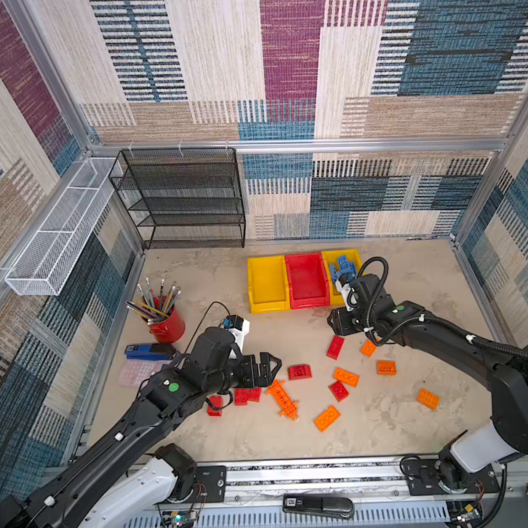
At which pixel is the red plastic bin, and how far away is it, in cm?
(312, 280), 113.2 cm
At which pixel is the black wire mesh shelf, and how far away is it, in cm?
(173, 198), 112.4 cm
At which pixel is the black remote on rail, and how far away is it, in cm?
(339, 507), 66.9 cm
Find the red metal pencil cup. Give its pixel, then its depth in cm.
(166, 332), 91.3 cm
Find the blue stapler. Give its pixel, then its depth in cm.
(132, 351), 92.4 cm
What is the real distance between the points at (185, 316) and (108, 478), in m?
0.625
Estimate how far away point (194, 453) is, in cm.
79.2
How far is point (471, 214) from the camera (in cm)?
117.2
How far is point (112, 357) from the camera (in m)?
0.964
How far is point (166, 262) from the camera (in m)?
1.190
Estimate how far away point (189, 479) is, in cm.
65.6
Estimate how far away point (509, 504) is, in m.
0.717
